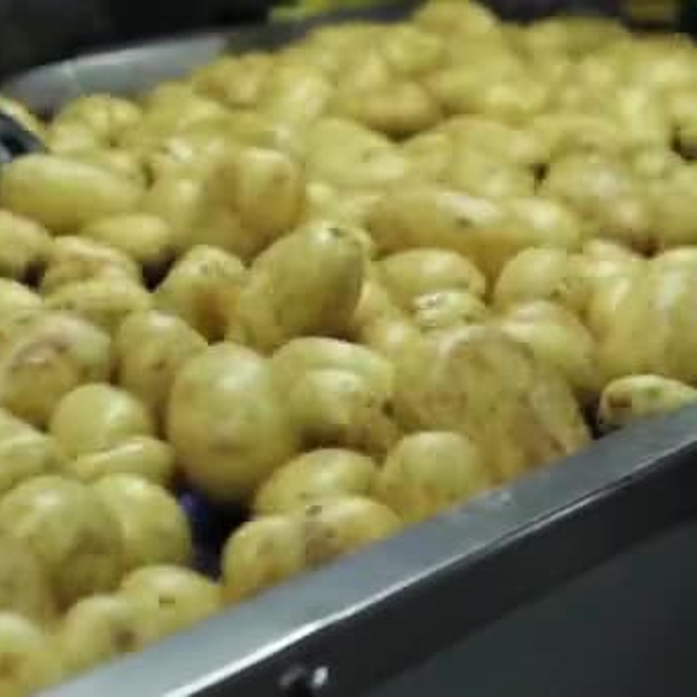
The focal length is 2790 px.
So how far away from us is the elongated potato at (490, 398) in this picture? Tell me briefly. About 1.43 meters.
